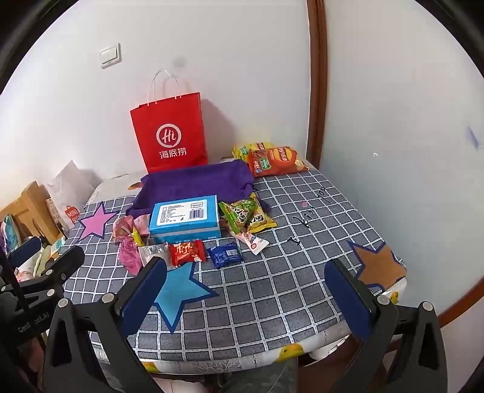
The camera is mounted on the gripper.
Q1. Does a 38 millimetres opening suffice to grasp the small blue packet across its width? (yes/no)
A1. no

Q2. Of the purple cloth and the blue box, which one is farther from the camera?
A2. the purple cloth

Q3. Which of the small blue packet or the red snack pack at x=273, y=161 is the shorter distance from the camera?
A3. the small blue packet

